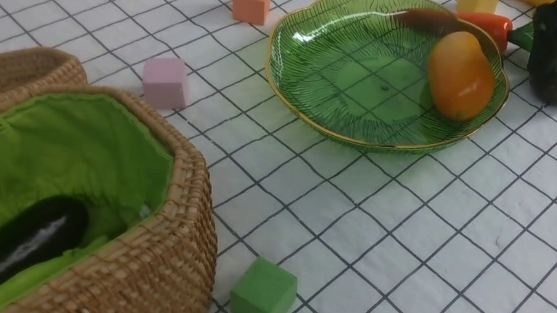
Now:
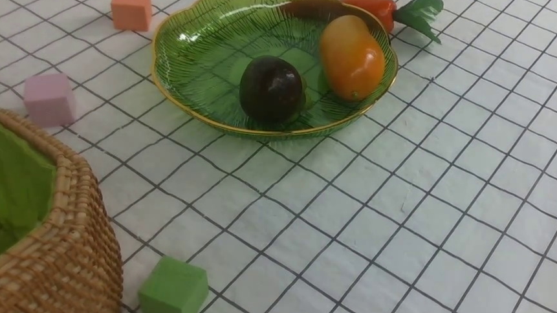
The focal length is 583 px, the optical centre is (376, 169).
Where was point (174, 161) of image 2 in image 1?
[276, 160]
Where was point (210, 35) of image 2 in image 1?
[323, 36]
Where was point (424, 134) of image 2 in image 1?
[527, 165]
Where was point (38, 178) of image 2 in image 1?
[154, 165]
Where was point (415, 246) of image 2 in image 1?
[508, 284]
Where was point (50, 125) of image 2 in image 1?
[162, 107]
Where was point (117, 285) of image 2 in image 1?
[210, 279]
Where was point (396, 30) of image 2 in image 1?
[508, 51]
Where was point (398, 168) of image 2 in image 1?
[496, 198]
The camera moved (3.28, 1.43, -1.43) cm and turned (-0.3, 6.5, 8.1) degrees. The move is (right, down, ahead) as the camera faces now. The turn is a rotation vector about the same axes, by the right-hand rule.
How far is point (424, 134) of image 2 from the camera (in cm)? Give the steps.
In image 1: (527, 165)
Lens distortion: small
Corrected for the turn = (527, 165) rotated by (0.3, -6.5, -8.1) degrees = (456, 146)
Disparity in x = 456 - 424 = 32 px
Pixels from centre = 456 - 376 = 80 px
Depth = (focal length * move right - pixels from centre * move ahead) / disparity = (583 * 3.28 - 80 * (-1.43)) / 32 = (1912.24 - (-114.4)) / 32 = 2026.64 / 32 = 63.3 cm
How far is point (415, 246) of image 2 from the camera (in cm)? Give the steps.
In image 1: (508, 284)
Lens distortion: small
Corrected for the turn = (508, 284) rotated by (0.3, -6.5, -8.1) degrees = (454, 264)
Disparity in x = 454 - 415 = 39 px
Pixels from centre = 454 - 376 = 78 px
Depth = (focal length * move right - pixels from centre * move ahead) / disparity = (583 * 3.28 - 78 * (-1.43)) / 39 = (1912.24 - (-111.54)) / 39 = 2023.78 / 39 = 51.9 cm
